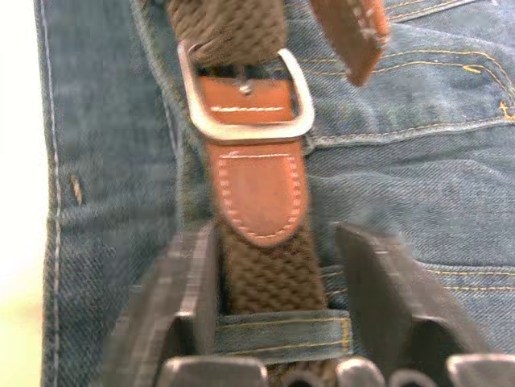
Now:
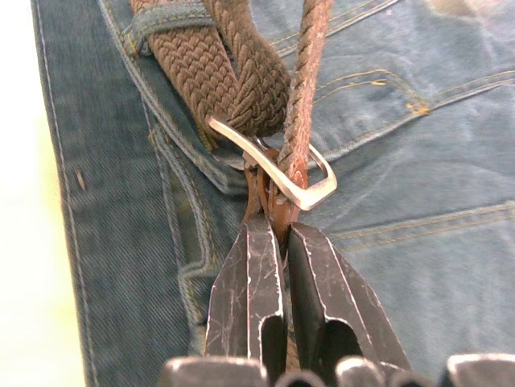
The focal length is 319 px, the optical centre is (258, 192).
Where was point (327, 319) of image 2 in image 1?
on the gripper
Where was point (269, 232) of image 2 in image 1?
moved
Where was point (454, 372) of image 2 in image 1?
on the gripper
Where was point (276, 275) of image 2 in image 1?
on the gripper
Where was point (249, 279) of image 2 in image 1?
moved
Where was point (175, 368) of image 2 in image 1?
on the gripper
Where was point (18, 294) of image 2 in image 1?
out of view
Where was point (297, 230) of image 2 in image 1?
on the gripper
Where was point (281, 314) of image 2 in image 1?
on the gripper
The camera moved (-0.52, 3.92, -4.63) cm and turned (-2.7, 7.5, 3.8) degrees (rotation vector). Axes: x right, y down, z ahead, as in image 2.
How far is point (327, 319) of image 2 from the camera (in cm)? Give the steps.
Same point in image 1: it moves with the camera, so can't triangulate
Depth: about 6.0 cm
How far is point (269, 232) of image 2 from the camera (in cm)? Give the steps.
Same point in image 1: it moved, so can't triangulate
Depth: about 8.1 cm
